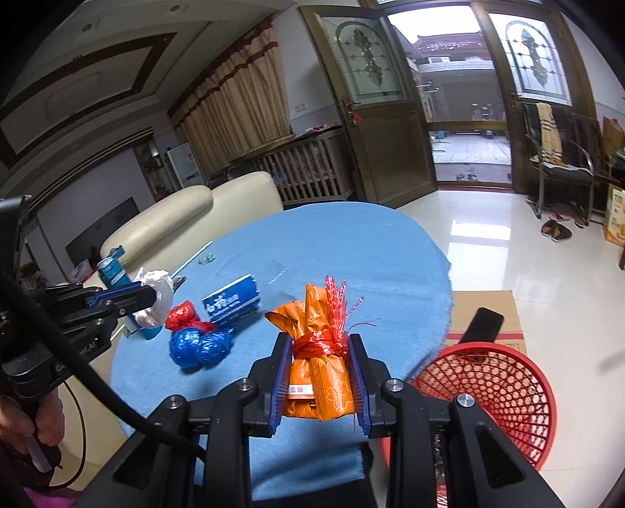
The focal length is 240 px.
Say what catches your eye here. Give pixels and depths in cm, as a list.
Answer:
- red basket (503, 394): 25.9 cm

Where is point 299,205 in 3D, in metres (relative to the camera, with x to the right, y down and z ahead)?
(-0.194, -0.780, 2.590)

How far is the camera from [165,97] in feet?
9.482

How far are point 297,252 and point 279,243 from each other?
105 millimetres

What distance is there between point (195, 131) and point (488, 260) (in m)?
4.768

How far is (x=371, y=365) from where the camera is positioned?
9.3 centimetres

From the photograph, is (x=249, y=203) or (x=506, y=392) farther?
(x=249, y=203)

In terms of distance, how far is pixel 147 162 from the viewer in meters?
3.493

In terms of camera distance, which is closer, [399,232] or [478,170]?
[399,232]

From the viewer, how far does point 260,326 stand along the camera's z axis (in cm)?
39.6

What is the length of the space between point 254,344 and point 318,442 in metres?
0.195

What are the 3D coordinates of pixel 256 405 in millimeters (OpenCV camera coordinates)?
(-20, 44, 72)

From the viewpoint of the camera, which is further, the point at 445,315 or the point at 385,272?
the point at 385,272

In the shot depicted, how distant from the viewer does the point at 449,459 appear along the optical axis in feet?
0.167

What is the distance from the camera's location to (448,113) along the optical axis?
184.3cm

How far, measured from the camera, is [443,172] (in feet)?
7.964

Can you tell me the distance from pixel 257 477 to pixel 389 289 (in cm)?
32.7

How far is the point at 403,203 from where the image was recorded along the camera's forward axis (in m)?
2.151
